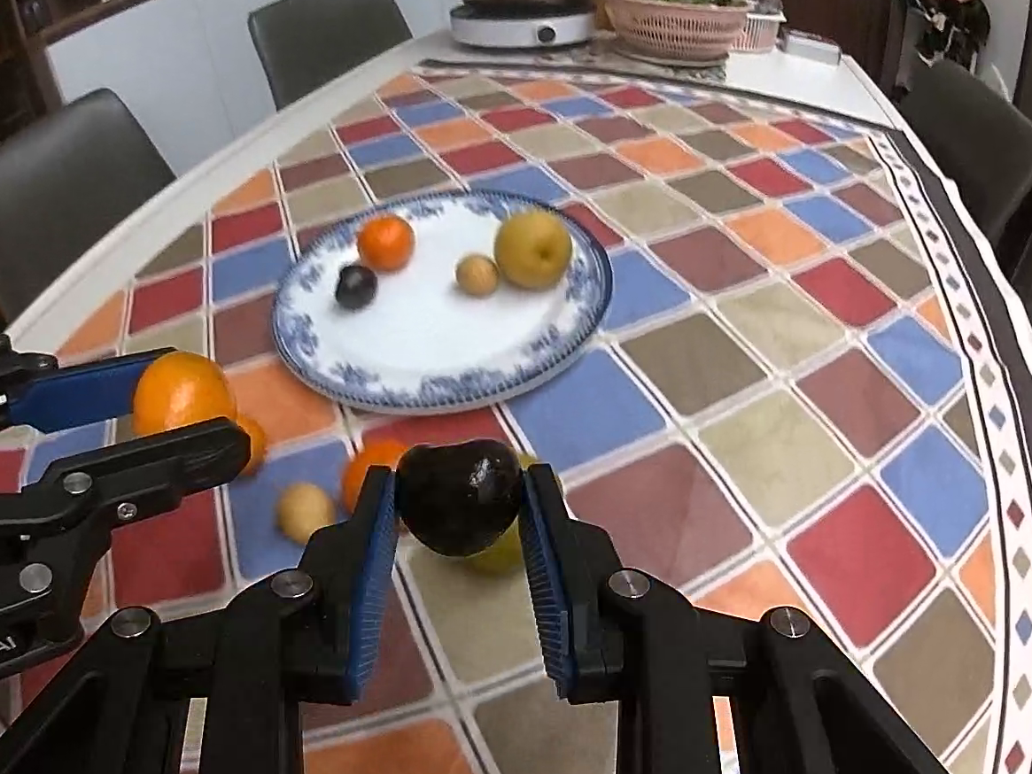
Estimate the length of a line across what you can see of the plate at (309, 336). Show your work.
True span ≈ 21.5 cm
Edge pixels: (272, 329), (614, 275)
Span in the image = √((614 - 272)² + (329 - 275)²) = 346 px
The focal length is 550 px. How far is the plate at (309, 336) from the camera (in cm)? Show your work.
Distance = focal length · true span / span in the image = 550 · 21.5 / 346 = 34.2 cm
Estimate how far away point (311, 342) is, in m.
0.320
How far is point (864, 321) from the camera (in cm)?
29.5
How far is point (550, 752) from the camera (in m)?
0.157
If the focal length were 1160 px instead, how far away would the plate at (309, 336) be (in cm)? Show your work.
Distance = focal length · true span / span in the image = 1160 · 21.5 / 346 = 72.1 cm
